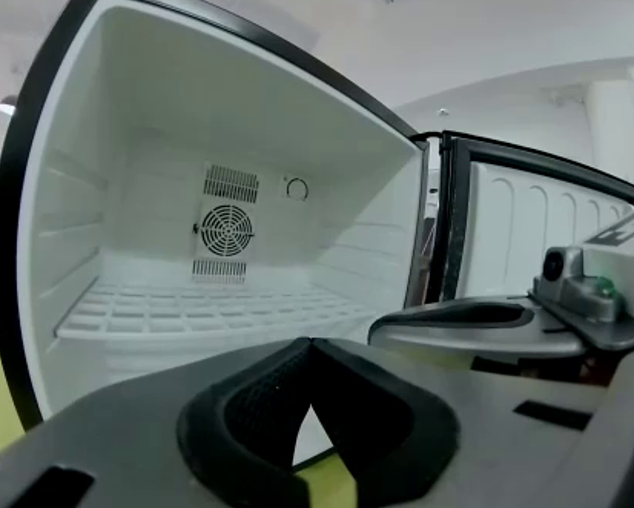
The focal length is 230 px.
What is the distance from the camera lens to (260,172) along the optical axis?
1.189 ft

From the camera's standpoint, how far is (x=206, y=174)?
31.1cm

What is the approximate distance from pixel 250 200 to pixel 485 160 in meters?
0.35

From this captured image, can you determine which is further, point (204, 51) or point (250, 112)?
point (250, 112)

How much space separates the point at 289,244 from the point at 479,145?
1.109 feet

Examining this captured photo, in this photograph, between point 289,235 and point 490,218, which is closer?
point 490,218

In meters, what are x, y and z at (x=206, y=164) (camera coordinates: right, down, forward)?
(-0.166, -0.130, 0.308)

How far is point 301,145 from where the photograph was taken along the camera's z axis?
0.30 m

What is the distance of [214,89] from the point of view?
0.18m

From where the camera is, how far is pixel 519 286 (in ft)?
0.87

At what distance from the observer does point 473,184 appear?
25.4 centimetres

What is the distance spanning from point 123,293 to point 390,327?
0.906 ft

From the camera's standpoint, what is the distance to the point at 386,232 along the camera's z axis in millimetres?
323

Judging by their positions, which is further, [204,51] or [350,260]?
[350,260]

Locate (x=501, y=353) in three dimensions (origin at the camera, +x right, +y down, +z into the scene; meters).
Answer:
(0.079, 0.045, 0.083)

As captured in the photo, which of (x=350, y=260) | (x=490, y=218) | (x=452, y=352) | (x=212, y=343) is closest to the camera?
(x=452, y=352)

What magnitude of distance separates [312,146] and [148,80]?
0.22 metres

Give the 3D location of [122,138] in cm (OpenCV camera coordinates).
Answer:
(-25.0, -14.0, 21.8)

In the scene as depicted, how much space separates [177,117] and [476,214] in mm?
395

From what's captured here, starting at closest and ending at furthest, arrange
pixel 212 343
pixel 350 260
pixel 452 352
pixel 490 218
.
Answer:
pixel 452 352 → pixel 212 343 → pixel 490 218 → pixel 350 260

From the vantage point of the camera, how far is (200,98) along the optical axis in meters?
0.19

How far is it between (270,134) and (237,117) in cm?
5.4

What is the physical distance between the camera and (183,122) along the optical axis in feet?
0.79
